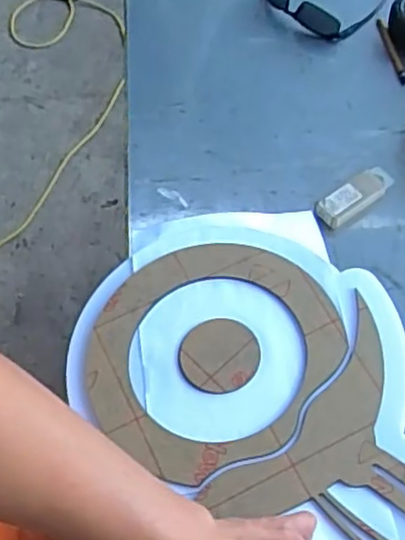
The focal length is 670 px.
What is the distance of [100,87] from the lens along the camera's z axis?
6.290 ft

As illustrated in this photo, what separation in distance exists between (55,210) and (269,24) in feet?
3.135

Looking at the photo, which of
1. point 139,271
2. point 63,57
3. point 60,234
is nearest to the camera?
point 139,271

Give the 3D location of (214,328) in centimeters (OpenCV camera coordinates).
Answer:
(1.2, 5.5, 62.8)

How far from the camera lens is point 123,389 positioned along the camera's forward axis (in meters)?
0.608

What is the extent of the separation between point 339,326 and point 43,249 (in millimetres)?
1207

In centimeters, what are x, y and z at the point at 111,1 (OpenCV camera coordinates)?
(-27.7, -83.1, 217.3)

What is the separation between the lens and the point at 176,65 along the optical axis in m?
0.886

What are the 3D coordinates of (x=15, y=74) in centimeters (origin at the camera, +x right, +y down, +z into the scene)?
(-52.5, -55.4, 200.3)

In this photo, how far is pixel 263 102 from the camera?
0.859 meters

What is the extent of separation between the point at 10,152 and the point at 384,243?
4.361 ft

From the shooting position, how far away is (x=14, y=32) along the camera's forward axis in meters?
2.037

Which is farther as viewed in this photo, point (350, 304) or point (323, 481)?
point (350, 304)

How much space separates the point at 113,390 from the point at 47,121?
1.405m

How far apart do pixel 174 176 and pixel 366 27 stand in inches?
14.11

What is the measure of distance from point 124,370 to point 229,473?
0.136 meters

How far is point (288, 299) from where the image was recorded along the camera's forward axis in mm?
639

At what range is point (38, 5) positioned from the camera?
212.9 cm

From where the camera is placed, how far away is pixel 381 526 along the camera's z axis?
526 mm

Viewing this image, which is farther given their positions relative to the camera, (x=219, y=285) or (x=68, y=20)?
(x=68, y=20)

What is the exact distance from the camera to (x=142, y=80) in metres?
0.872

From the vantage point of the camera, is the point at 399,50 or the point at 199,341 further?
the point at 399,50

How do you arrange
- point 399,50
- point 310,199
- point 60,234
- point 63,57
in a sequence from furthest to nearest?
point 63,57 → point 60,234 → point 399,50 → point 310,199
